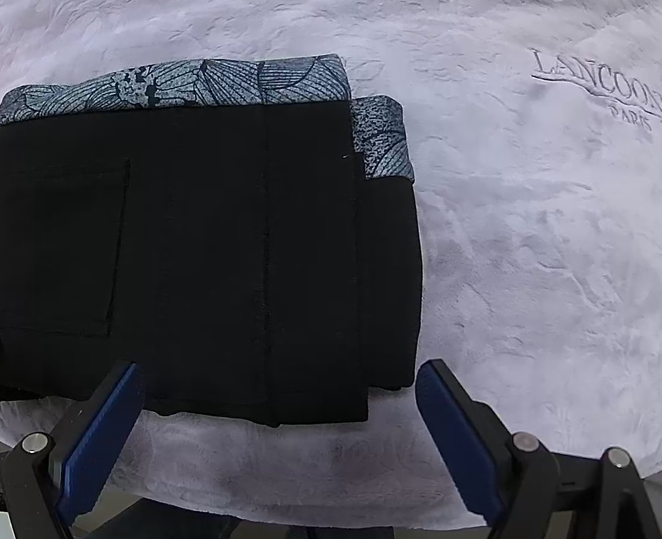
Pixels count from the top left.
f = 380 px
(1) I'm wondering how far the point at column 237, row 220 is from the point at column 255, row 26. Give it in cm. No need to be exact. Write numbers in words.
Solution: Seventeen centimetres
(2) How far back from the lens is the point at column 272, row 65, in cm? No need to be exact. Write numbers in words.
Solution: Eighteen centimetres
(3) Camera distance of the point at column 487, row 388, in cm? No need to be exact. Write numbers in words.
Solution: Twenty centimetres
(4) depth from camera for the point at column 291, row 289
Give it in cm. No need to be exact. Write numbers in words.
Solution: Nineteen centimetres
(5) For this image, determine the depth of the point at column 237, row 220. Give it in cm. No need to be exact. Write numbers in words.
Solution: Nineteen centimetres
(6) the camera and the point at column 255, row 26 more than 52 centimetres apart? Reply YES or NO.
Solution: NO
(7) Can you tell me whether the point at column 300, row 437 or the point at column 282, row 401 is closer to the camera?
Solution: The point at column 282, row 401
